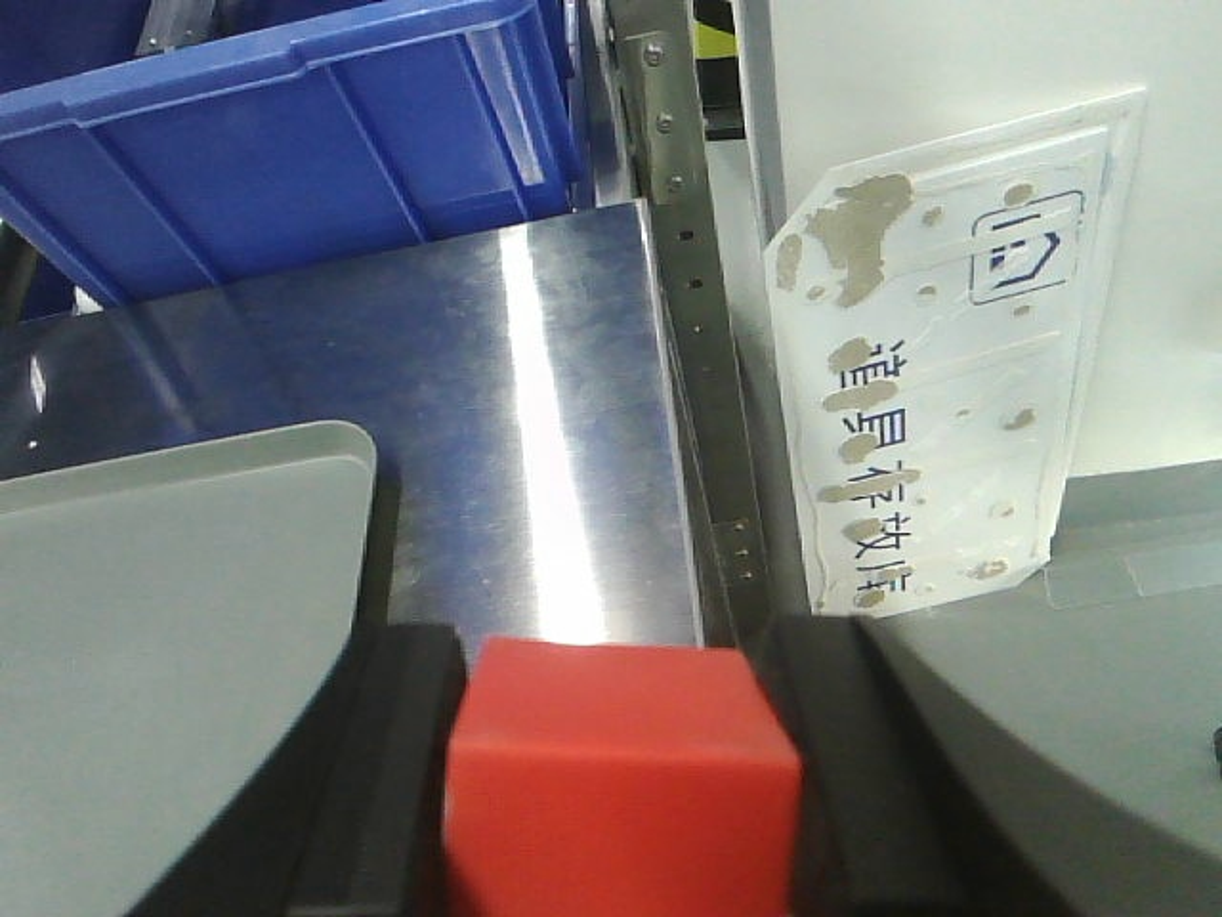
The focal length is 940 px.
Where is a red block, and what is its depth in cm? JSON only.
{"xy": [625, 778], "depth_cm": 8.6}
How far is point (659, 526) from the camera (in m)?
0.394
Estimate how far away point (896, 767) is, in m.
0.088
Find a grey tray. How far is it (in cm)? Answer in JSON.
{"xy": [180, 581], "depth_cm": 42.1}
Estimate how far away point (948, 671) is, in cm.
116.3
